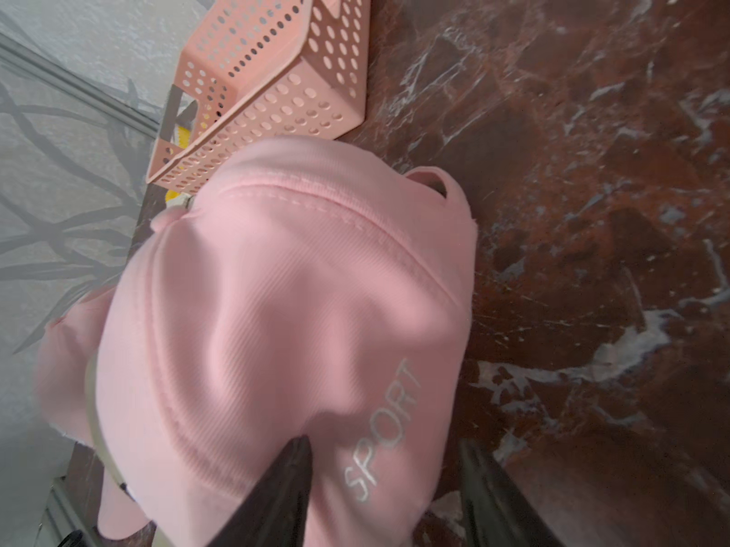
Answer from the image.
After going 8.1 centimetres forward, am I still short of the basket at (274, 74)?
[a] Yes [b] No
a

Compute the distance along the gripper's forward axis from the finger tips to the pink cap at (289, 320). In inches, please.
0.7 inches

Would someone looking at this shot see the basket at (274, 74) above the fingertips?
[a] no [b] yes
b

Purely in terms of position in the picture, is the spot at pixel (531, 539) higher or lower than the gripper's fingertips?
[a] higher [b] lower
b

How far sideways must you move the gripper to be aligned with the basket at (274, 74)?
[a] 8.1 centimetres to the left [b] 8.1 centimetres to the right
a

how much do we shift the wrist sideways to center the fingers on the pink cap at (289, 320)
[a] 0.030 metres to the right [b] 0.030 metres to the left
b

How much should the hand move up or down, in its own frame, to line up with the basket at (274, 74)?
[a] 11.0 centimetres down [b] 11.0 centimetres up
b

